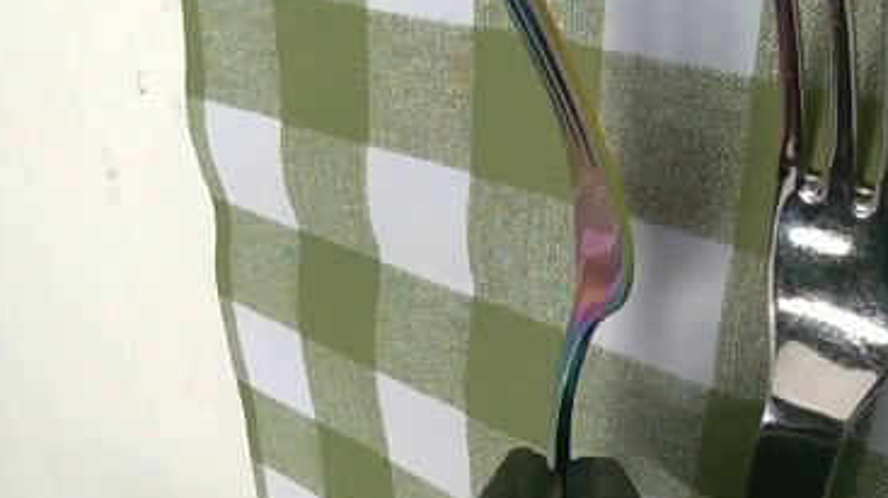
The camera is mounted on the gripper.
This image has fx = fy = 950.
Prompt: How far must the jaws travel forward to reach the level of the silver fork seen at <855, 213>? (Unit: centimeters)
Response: 0.9

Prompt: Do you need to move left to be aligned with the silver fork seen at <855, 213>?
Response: no

